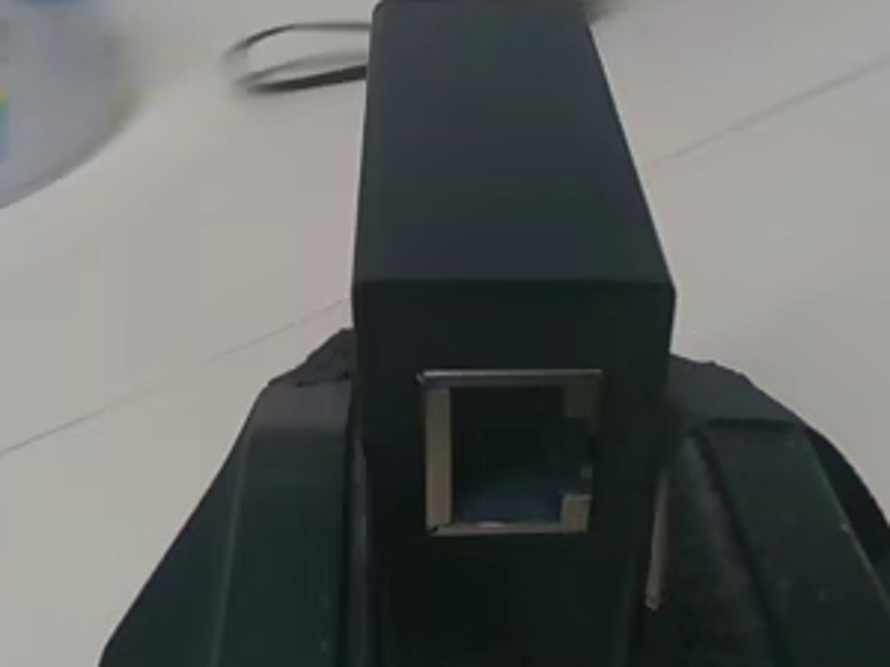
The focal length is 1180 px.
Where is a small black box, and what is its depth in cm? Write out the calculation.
Location: (513, 290)
Opposite edges: (358, 415), (665, 415)
Size in the image = 665 - 358 = 307 px
True size: about 1.9 cm
Distance from the camera = focal length * true size / size in the image = 1180 * 1.9 / 307 = 7.3 cm
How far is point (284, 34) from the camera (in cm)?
32.0
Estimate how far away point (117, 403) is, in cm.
21.1
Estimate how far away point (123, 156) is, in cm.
28.2
